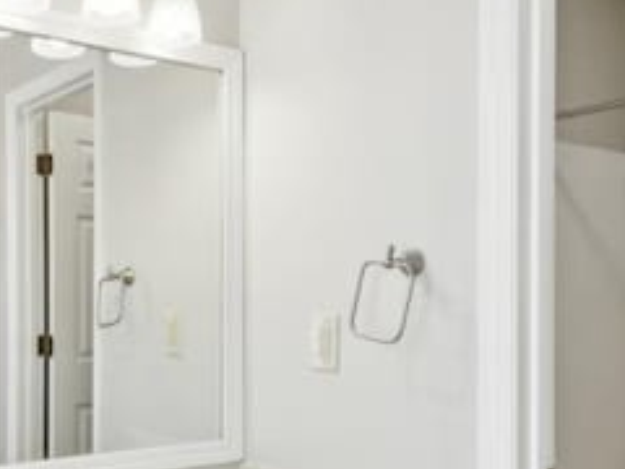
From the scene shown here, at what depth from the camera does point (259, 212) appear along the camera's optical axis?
1.98 m

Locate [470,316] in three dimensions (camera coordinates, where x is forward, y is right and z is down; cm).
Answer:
(154, 28, 16)

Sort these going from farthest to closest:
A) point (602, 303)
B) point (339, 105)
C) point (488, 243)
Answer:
point (602, 303)
point (339, 105)
point (488, 243)

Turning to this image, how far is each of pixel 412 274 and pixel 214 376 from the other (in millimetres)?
595

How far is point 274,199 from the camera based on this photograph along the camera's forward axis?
1936 mm

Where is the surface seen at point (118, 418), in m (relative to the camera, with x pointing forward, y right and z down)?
(1.77, -0.46, 0.43)

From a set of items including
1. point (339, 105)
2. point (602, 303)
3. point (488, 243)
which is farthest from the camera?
point (602, 303)

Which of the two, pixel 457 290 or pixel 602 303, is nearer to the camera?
pixel 457 290

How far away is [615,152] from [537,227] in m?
1.75

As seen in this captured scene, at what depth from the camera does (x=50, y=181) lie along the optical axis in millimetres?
1714

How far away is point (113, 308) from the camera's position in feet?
5.97

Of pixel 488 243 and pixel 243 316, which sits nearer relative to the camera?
pixel 488 243

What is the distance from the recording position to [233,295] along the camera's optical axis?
1965 mm

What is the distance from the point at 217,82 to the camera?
6.57 feet

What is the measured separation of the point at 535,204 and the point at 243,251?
74 centimetres

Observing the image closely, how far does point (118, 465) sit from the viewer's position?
171 cm

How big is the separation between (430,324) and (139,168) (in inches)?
31.2

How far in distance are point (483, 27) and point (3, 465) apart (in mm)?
1257

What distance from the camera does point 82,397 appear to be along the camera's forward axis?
1.70 meters

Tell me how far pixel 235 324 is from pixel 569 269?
1.33 m

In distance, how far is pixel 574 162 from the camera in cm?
292

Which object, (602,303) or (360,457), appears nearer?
(360,457)

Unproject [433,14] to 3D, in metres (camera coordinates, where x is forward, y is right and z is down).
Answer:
(1.65, 0.21, -0.42)
